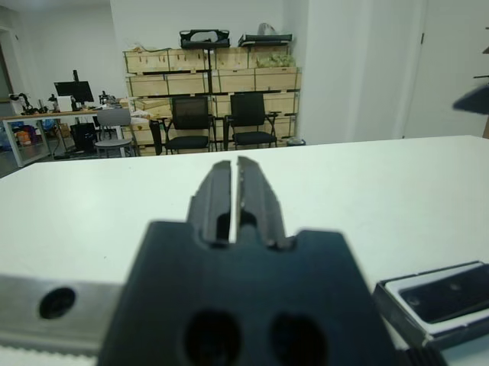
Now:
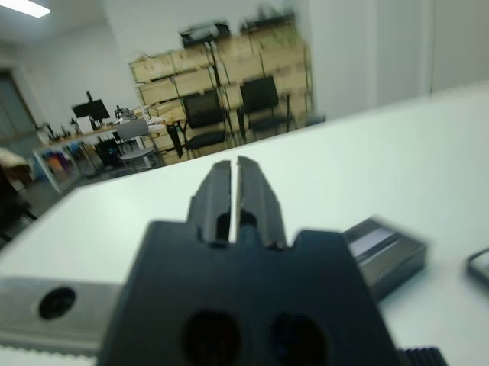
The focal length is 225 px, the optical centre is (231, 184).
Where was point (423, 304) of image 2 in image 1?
hidden
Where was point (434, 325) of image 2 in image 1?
hidden
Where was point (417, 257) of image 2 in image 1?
hidden
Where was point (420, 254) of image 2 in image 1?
hidden
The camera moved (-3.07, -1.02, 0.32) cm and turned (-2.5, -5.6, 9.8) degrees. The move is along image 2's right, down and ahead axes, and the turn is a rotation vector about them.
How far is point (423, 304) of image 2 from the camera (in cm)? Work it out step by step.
Same point in image 1: hidden, so can't triangulate
Depth: about 16.4 cm
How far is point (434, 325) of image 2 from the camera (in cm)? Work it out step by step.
Same point in image 1: hidden, so can't triangulate
Depth: about 14.9 cm
